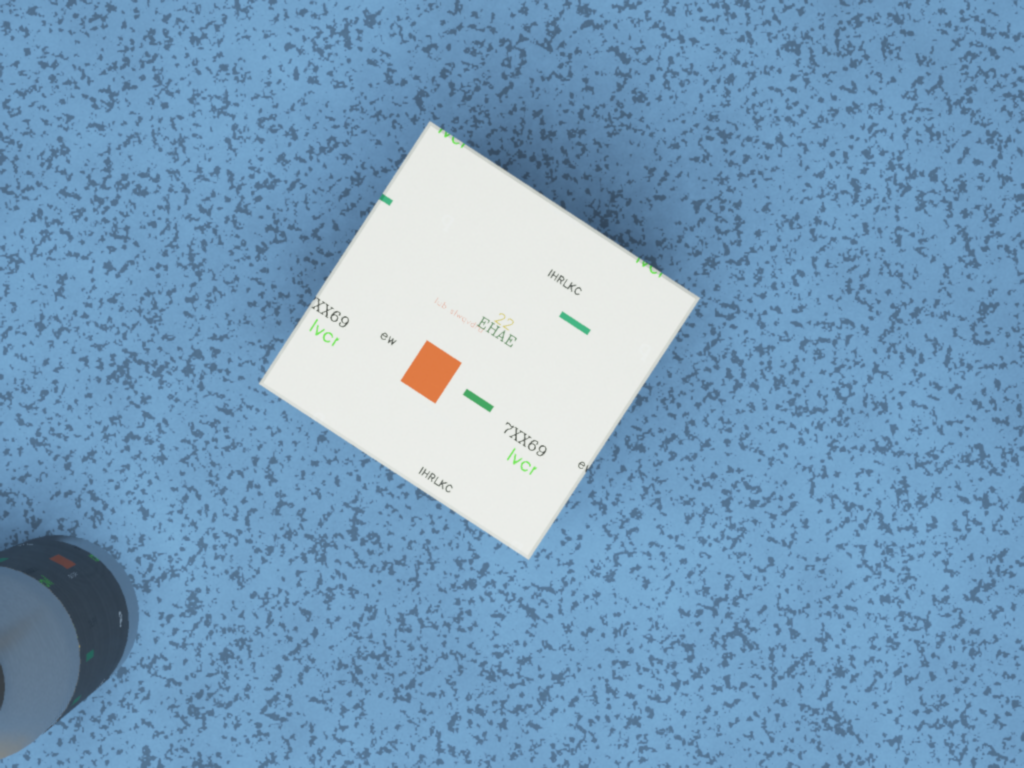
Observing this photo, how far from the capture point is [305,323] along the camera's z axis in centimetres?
42.8

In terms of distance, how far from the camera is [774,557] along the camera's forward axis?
552 millimetres

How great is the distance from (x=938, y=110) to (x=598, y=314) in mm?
172

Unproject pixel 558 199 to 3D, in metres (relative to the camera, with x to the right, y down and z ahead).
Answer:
(0.013, -0.053, 0.550)

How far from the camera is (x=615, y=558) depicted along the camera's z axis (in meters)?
0.552

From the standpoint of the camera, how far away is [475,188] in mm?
428

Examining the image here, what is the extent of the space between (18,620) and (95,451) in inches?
4.13

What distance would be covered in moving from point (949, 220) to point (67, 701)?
279mm

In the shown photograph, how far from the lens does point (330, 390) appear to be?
1.407 feet

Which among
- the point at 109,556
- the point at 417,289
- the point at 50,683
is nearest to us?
the point at 417,289

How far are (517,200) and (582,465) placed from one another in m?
0.061

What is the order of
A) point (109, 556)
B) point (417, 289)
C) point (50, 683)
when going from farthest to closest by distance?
point (109, 556) → point (50, 683) → point (417, 289)

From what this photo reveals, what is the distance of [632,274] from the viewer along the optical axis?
0.428 metres

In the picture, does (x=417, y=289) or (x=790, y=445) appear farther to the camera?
(x=790, y=445)

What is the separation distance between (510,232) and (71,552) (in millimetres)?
175

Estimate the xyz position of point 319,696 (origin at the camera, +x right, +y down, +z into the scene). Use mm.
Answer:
(-56, 91, 553)

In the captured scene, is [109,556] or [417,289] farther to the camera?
[109,556]

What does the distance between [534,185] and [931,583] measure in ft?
0.535

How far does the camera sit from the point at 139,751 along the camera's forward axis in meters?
0.553

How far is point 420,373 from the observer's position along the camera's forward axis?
16.88 inches

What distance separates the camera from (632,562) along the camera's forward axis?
1.811 feet

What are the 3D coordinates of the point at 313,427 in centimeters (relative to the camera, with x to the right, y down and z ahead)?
(-5.8, 1.3, 55.1)

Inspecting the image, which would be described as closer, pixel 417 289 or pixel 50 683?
pixel 417 289
